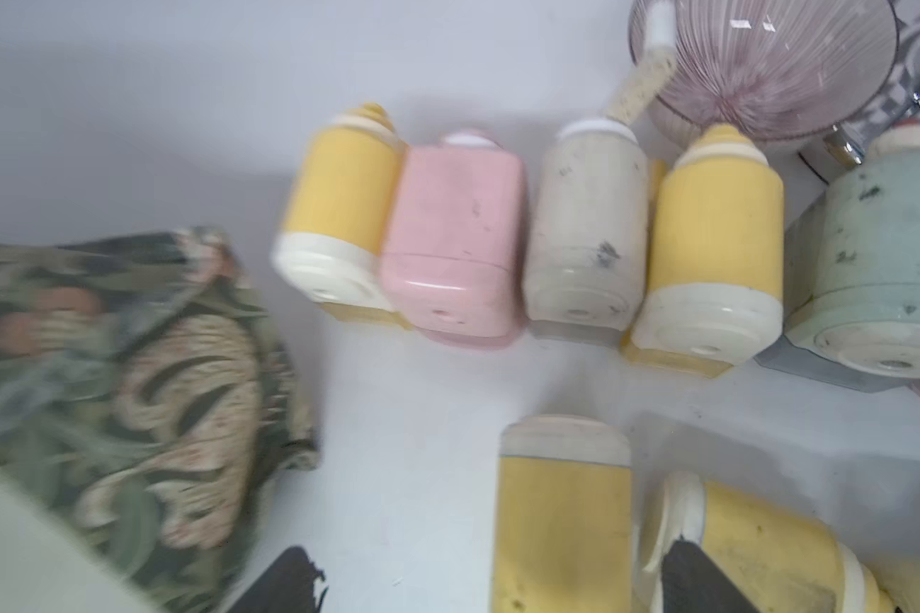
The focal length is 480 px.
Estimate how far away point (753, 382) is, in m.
0.230
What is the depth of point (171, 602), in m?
0.164
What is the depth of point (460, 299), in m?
0.188
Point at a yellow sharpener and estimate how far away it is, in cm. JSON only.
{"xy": [559, 522], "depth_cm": 15.9}
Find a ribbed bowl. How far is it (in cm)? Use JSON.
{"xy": [778, 20], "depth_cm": 26.1}
